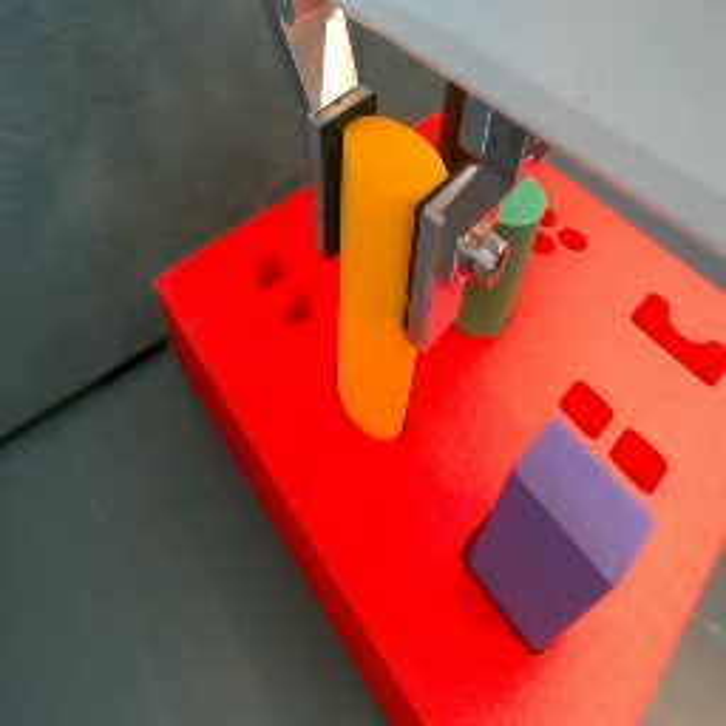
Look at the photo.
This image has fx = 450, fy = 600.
* **the surface at [548, 469] observed depth:** 12.3 centimeters
* **depth to the surface at [219, 440]:** 23.4 centimeters
* **distance between the surface at [503, 279] and the surface at [276, 228]:** 12.2 centimeters
* **true distance the surface at [219, 440] to the surface at [310, 35]:** 16.2 centimeters
* **estimated 3D distance, the surface at [551, 302] to the surface at [548, 469]:** 12.2 centimeters
* **the surface at [276, 228] depth value:** 24.2 centimeters
* **the surface at [310, 35] camera depth:** 11.7 centimeters
